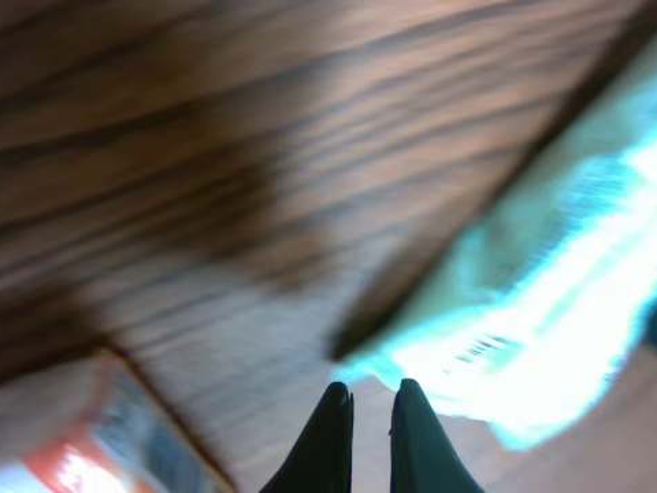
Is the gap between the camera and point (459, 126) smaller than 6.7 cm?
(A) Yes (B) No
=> B
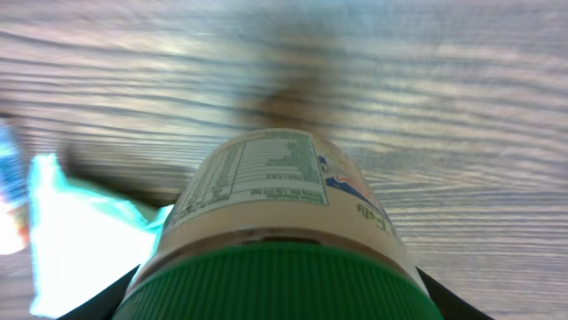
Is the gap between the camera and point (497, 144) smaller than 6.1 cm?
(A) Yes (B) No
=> B
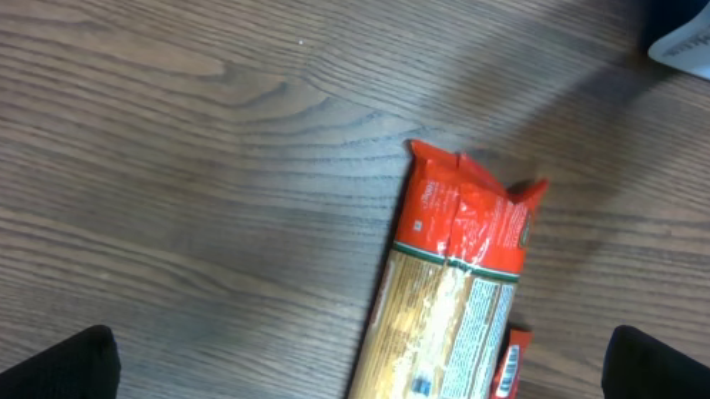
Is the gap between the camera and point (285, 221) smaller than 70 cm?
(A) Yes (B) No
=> A
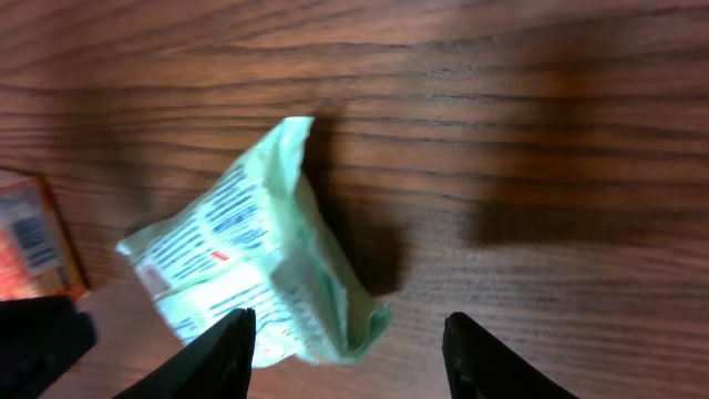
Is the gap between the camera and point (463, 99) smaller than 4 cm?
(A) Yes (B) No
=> B
